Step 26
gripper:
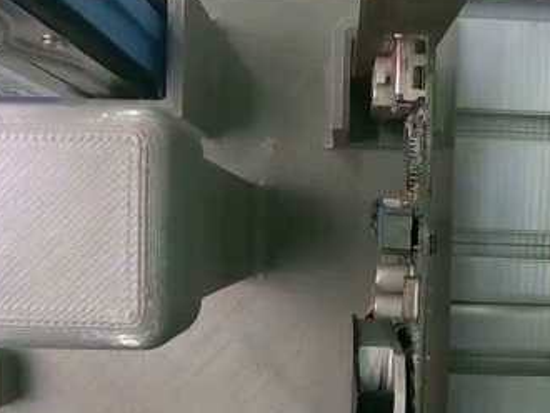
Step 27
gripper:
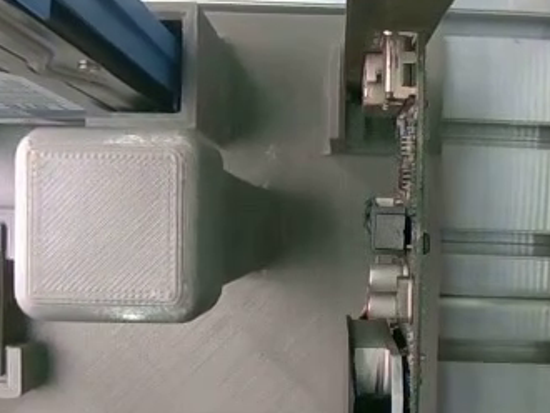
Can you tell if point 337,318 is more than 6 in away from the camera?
Yes.
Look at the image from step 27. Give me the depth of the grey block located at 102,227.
About 3.9 in from the camera.
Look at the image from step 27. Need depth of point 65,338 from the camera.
Looks like 9.6 in.
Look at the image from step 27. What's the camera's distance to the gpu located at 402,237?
Close to 5.6 in.
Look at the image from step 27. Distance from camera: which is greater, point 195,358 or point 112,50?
Farther: point 195,358
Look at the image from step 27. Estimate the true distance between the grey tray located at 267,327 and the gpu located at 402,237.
4.2 in
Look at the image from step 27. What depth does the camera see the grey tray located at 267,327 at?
It's 9.3 in away.
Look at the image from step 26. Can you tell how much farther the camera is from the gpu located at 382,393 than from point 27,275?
Close to 2.3 in.
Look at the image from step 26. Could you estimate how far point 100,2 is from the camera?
The depth is 5.7 in.
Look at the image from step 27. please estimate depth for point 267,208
Depth: 9.3 in.
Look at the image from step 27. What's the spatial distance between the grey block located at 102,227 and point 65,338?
About 6.3 in.
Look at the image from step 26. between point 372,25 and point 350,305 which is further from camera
It would be point 350,305.
